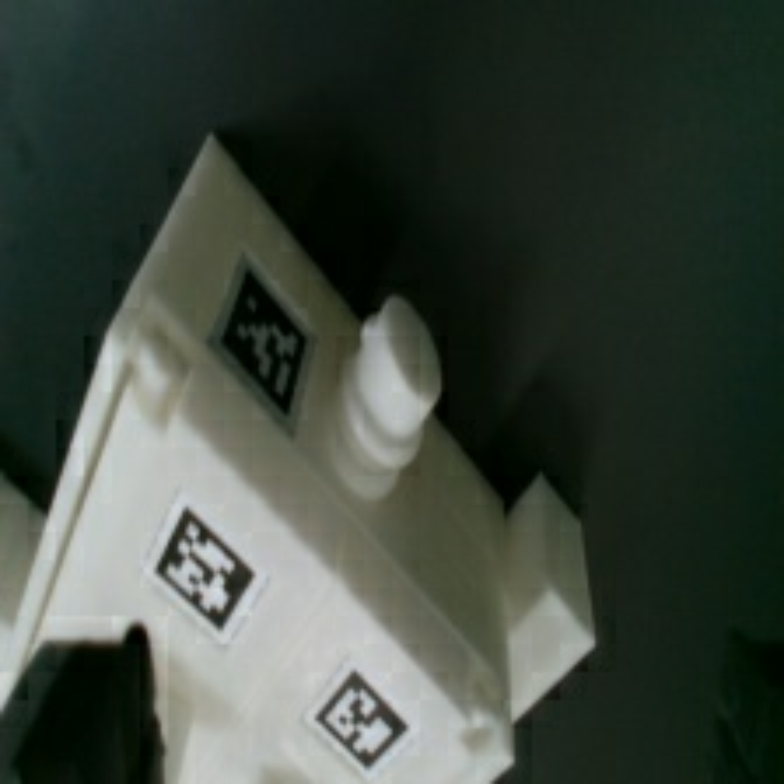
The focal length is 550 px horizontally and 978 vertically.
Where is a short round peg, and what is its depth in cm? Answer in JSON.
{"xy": [390, 379], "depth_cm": 14.0}
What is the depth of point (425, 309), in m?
0.177
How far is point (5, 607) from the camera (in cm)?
21.2
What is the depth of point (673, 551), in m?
0.201
